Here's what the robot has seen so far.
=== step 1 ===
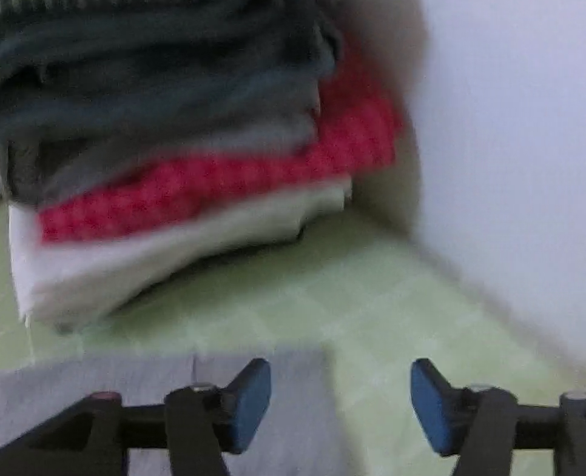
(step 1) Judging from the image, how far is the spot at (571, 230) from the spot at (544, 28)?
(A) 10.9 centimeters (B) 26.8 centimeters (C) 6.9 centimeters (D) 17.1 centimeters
(A) 10.9 centimeters
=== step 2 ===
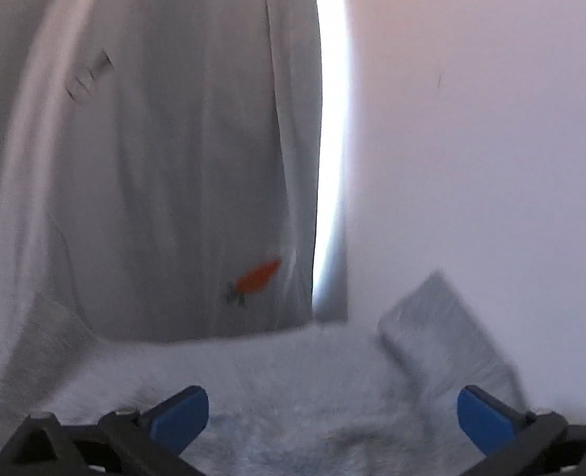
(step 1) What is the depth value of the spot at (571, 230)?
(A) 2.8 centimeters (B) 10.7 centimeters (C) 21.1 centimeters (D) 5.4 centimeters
(C) 21.1 centimeters
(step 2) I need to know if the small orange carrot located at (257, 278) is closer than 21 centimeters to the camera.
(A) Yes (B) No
(B) No
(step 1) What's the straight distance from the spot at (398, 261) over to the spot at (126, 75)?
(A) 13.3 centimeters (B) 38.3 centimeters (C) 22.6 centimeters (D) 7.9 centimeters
(C) 22.6 centimeters
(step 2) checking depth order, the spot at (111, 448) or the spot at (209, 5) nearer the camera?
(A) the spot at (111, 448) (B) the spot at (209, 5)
(A) the spot at (111, 448)
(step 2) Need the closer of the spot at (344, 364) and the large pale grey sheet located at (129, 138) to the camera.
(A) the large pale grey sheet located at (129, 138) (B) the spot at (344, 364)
(B) the spot at (344, 364)
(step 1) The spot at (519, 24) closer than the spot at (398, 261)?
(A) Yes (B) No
(A) Yes
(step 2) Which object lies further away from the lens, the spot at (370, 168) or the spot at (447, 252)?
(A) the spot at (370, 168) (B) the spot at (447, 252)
(A) the spot at (370, 168)
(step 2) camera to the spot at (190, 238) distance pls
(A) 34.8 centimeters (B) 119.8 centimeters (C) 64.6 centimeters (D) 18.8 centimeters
(A) 34.8 centimeters
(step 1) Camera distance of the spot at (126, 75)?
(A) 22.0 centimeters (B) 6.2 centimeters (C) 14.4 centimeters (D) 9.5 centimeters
(A) 22.0 centimeters
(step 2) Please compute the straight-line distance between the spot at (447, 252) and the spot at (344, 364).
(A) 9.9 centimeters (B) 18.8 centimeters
(A) 9.9 centimeters
